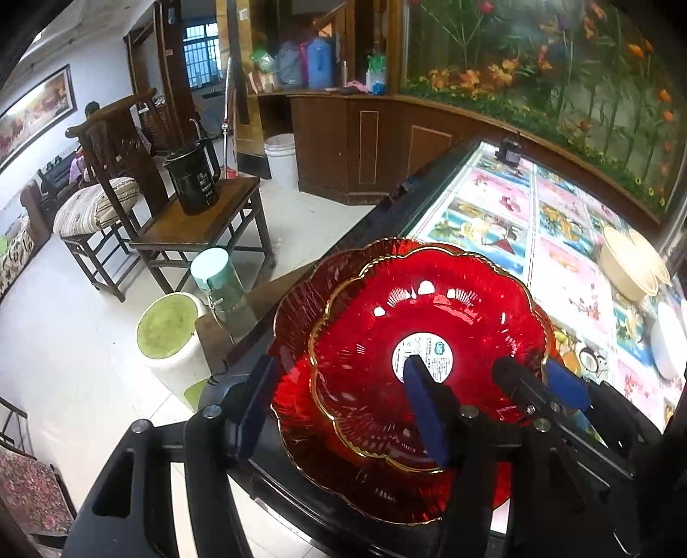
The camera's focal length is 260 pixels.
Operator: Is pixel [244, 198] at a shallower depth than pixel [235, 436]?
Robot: No.
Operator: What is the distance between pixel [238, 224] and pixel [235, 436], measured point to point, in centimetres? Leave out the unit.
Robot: 98.4
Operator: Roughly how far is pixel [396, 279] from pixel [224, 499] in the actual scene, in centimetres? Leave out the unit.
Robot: 18.2
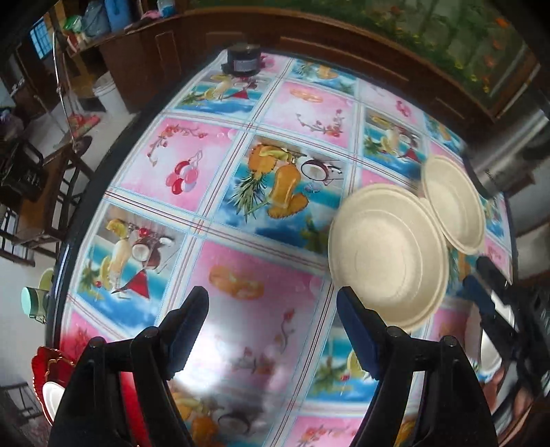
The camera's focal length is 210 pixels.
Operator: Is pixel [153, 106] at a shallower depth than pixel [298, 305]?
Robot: No.
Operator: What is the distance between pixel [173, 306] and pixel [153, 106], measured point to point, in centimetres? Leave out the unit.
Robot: 30.6
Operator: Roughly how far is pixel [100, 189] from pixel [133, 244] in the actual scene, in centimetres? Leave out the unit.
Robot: 10.7
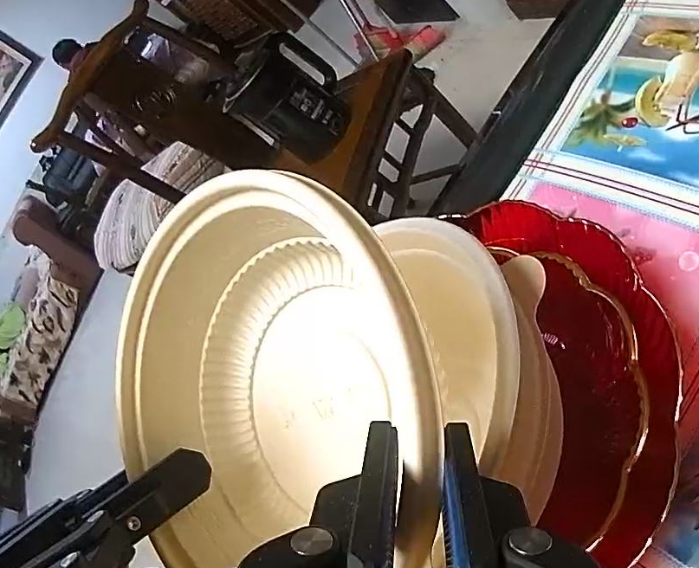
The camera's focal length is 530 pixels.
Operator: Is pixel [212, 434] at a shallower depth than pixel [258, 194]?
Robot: No.
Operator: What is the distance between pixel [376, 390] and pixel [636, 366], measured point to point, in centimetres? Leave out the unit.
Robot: 9.4
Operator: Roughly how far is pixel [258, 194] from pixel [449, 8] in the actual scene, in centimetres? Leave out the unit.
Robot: 204.5
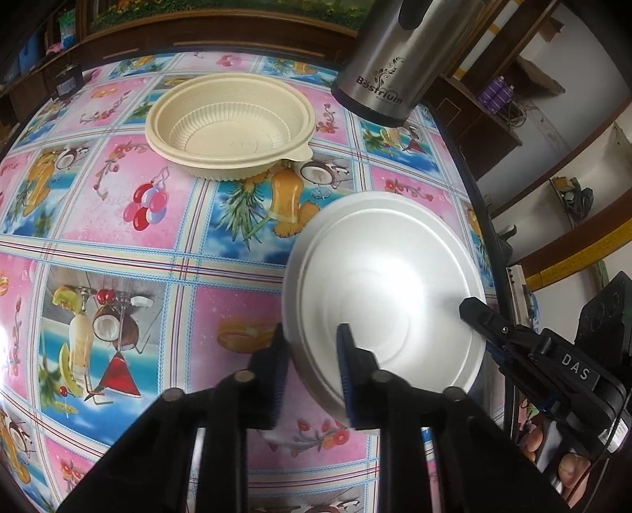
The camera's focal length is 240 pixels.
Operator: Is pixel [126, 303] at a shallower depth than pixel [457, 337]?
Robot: Yes.
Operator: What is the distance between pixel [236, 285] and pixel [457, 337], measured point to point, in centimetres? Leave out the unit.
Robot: 16.2
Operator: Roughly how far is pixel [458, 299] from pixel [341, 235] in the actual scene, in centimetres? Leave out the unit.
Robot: 10.4
